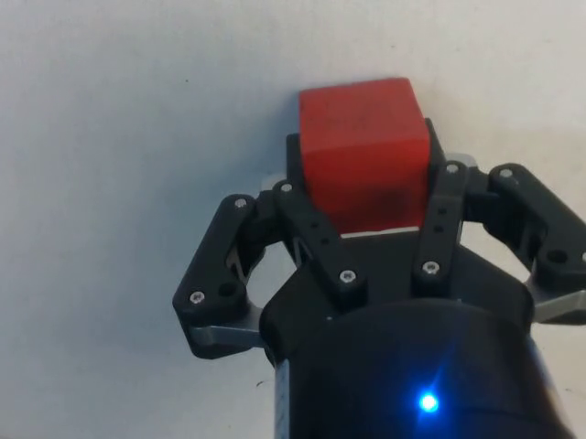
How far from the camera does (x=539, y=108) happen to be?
263 millimetres

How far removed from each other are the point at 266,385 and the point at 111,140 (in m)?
0.22

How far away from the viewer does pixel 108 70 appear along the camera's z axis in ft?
0.83

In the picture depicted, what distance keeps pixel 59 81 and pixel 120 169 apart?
5.2 cm

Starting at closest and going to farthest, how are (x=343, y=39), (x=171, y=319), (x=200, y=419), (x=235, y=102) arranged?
(x=343, y=39)
(x=235, y=102)
(x=171, y=319)
(x=200, y=419)

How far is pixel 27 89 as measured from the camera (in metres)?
0.26

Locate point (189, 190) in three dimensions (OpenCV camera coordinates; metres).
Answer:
(-0.056, -0.021, 0.298)

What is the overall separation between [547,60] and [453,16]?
0.159ft

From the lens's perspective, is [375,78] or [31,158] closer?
[375,78]

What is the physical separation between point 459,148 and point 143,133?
156 mm

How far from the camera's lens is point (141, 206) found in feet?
1.00

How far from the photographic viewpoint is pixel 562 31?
0.24 meters

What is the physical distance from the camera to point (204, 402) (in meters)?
0.43

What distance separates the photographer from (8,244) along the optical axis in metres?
0.33

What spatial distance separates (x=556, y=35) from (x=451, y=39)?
0.145ft

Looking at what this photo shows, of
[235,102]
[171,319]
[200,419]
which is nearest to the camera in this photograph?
[235,102]

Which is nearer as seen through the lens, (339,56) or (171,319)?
(339,56)

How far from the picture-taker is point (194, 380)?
415 mm

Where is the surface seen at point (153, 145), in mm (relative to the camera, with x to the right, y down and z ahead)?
(-71, -42, 279)

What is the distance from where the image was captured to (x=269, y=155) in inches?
11.11

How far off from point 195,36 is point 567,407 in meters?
0.38

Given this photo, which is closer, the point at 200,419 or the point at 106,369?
the point at 106,369

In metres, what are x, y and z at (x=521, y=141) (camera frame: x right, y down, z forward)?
(0.111, -0.043, 0.275)
